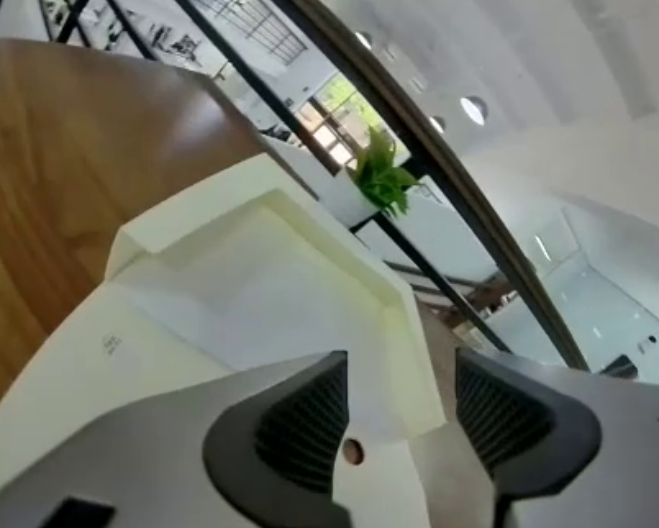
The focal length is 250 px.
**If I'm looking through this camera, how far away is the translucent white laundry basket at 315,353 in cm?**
This photo doesn't show any translucent white laundry basket.

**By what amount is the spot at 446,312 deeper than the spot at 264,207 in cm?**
approx. 191.5 centimetres

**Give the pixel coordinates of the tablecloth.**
I can't tell, because I don't see any tablecloth.

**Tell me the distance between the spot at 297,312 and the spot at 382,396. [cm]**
approx. 13.8 centimetres

